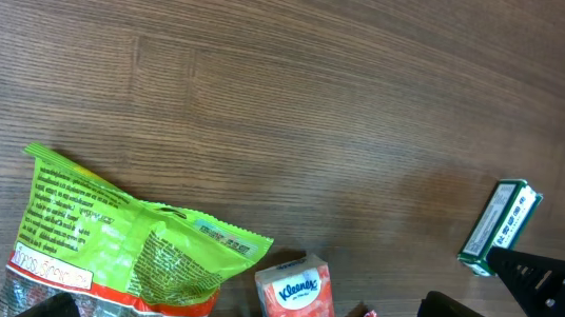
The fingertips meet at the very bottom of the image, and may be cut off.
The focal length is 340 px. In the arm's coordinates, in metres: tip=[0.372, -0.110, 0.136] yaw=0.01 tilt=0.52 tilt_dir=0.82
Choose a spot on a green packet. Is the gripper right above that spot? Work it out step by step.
Green packet: pixel (140, 253)
Going straight down, the gripper lands at: (179, 232)
Offset right in the image ~ -0.021 m
Offset up in the image ~ -0.010 m
Image right, in the arm's axes = (cos(yaw), sin(yaw)) = (cos(0.01), sin(0.01)) = (1.000, 0.010)
Image up, in the arm's axes = (-sin(yaw), cos(yaw)) = (-0.010, 1.000)
Move = offset right * image right + offset up * image up = -0.021 * (1.000, 0.010) + (-0.010) * (-0.010, 1.000) = (-0.021, -0.010) m
Target = tip + move = (0.372, -0.110) + (-0.021, -0.010) = (0.351, -0.120) m
Length of the move = sqrt((-0.021)**2 + (-0.010)**2) = 0.023 m
Lined up (within 0.02 m)? 0.023 >= 0.02, so no
